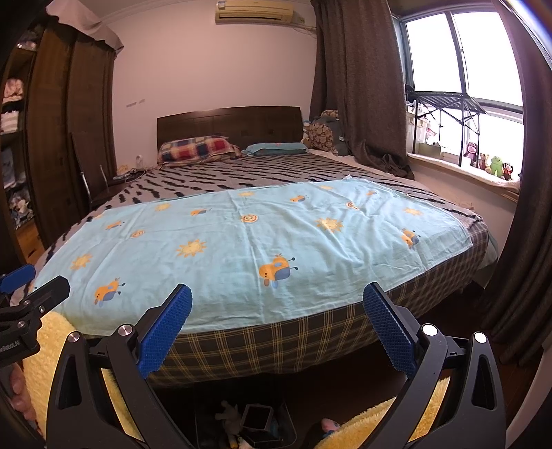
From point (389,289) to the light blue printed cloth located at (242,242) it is 11.0 inches.
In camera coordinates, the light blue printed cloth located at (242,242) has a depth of 15.6 inches.
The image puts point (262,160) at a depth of 58.0 inches.
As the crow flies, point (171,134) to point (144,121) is 14.6 inches.
